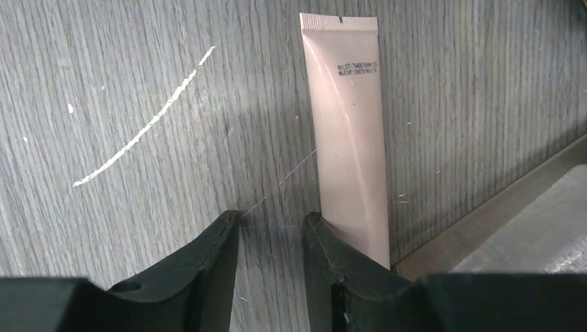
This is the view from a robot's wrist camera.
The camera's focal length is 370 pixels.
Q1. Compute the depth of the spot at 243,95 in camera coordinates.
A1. 139 mm

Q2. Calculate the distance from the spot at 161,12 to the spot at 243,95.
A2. 42 mm

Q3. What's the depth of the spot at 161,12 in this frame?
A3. 132 mm

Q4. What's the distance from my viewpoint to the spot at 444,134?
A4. 146 mm

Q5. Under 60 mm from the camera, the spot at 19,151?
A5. no

